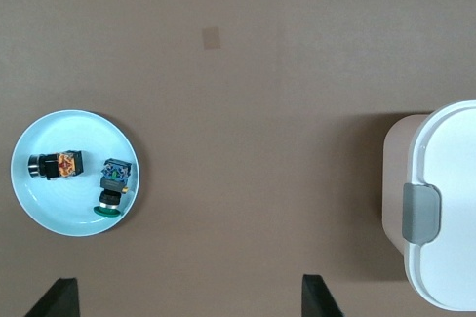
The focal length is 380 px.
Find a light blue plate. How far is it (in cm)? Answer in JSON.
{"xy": [60, 204], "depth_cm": 56.5}
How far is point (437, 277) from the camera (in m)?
0.413
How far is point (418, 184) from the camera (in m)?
0.401
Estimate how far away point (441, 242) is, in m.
0.408
